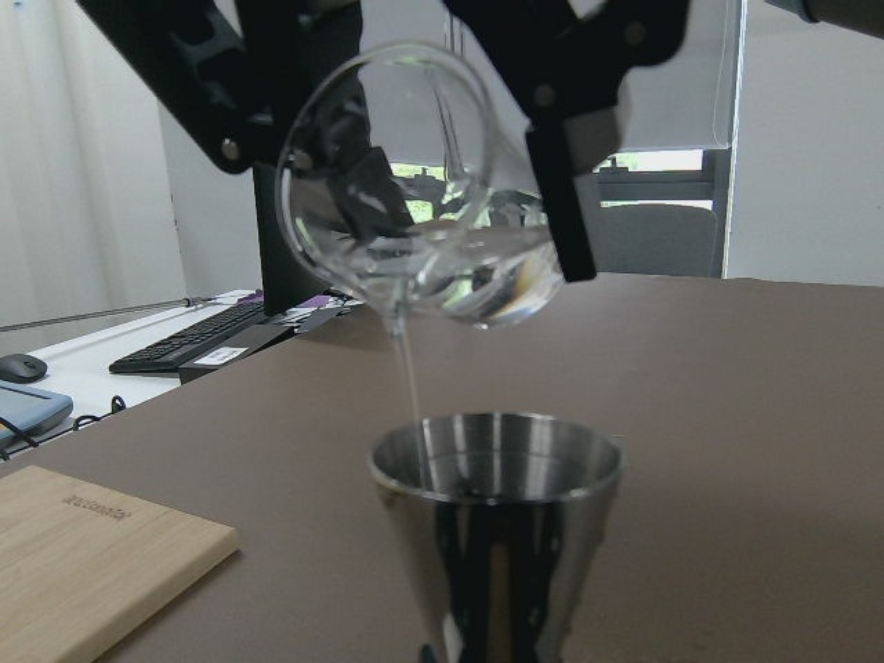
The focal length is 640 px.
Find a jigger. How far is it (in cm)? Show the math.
Location: (504, 572)
Edges: (398, 537), (601, 537)
Apparent size = 601 - 398 = 203 px
Real size ≈ 3.5 cm
Depth = focal length * real size / apparent size = 640 * 3.5 / 203 = 11.0 cm
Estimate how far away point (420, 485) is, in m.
0.126
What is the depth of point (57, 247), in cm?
243.4
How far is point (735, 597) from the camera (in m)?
0.384
